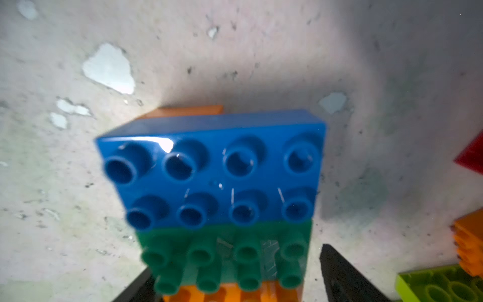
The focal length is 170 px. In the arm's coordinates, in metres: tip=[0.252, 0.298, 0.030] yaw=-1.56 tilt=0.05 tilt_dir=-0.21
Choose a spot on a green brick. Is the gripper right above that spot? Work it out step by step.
Green brick: pixel (440, 284)
Going straight down, the gripper lands at: (244, 226)
Gap right in the image ~ 0.151 m
Gap up in the image ~ -0.053 m
Image right, in the arm's axes = (cos(yaw), sin(yaw)) = (cos(-1.56), sin(-1.56)) = (0.011, -1.000)
Image up, in the arm's axes = (-sin(yaw), cos(yaw)) = (1.000, 0.011)
Move = gap right * image right + gap up * image up = 0.151 * (0.011, -1.000) + (-0.053) * (1.000, 0.011) = (-0.051, -0.152) m
New position = tip + move = (0.252, 0.298) + (-0.051, -0.152) = (0.201, 0.146) m
Distance to move = sqrt((-0.051)**2 + (-0.152)**2) = 0.160 m
Lined up (within 0.02 m)? 0.160 >= 0.02, so no
